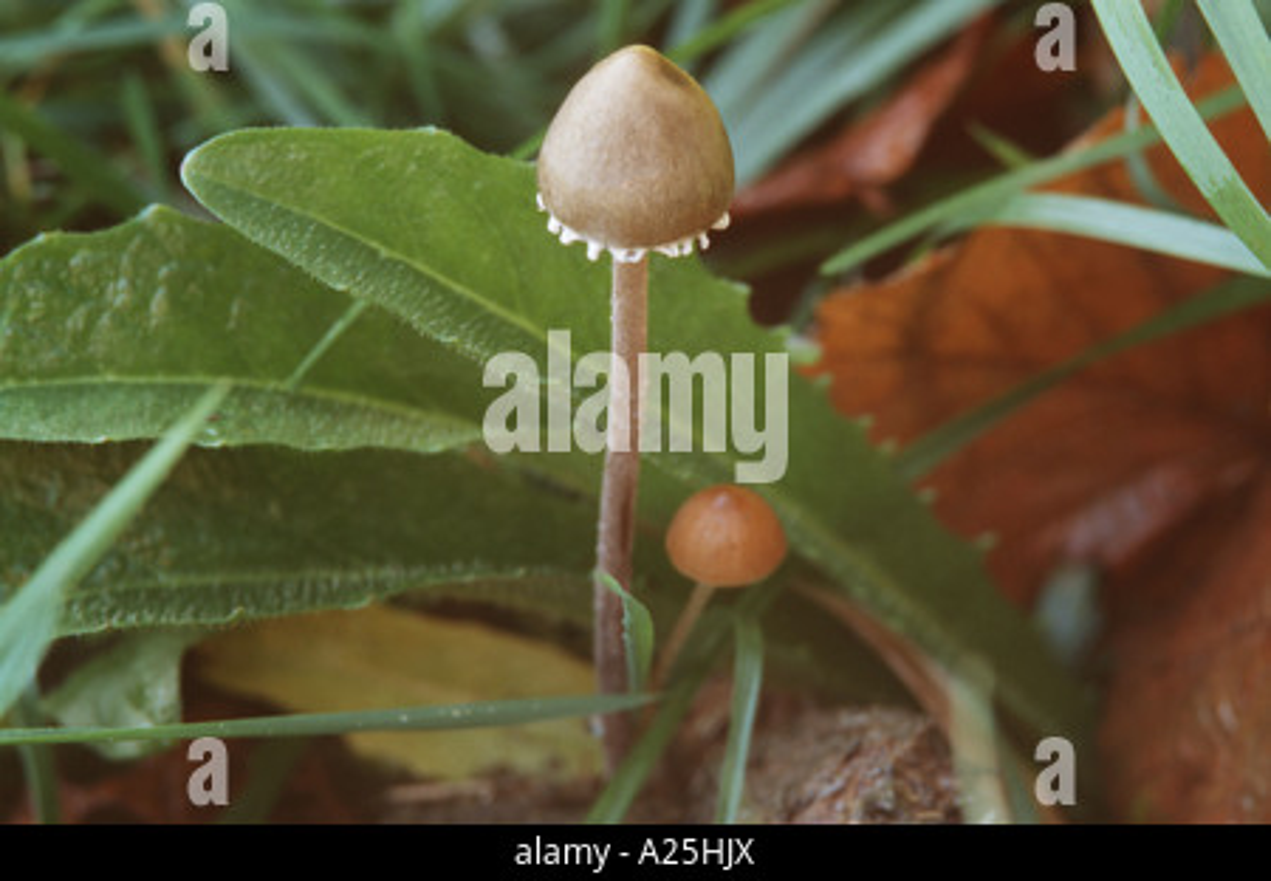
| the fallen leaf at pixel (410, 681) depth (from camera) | 31.9 cm |
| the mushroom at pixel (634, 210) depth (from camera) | 22.5 cm |
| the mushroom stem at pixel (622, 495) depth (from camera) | 26.5 cm |
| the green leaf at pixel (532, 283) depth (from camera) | 26.9 cm |
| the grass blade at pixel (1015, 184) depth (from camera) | 29.0 cm |
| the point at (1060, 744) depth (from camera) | 31.8 cm |
